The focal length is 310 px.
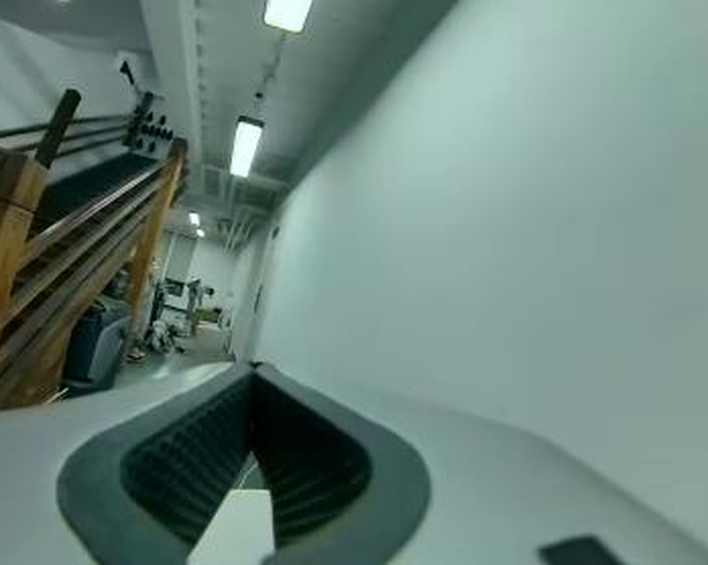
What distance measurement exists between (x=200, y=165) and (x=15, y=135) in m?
2.01

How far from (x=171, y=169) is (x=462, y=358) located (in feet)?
8.94

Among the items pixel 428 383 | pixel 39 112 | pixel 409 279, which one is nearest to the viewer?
pixel 428 383

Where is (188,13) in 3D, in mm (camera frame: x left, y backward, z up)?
(802, -1070, 1446)

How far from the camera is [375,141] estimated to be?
1374mm

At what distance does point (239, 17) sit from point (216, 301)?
3.30m

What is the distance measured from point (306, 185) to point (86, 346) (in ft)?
6.84

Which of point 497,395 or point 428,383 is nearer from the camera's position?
point 497,395

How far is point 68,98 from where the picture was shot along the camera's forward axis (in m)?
1.82

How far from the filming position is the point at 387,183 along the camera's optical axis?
1.20 metres

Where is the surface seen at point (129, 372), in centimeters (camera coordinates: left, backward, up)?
(191.6, -226.1, -91.7)

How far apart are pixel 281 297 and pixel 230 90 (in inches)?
68.35

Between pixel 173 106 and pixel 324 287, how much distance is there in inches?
73.58

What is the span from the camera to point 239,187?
3.36 metres

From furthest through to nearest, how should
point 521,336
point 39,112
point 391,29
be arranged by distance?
1. point 39,112
2. point 391,29
3. point 521,336

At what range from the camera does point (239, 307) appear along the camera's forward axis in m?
3.70

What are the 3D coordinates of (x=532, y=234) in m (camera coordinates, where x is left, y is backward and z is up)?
(-0.351, -0.597, 0.080)

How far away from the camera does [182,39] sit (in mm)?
1167

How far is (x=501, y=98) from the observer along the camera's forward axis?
680mm

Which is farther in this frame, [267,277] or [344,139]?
[267,277]

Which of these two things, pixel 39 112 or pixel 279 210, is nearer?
pixel 39 112

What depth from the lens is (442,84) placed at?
3.007 ft

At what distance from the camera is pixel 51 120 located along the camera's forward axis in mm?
1730
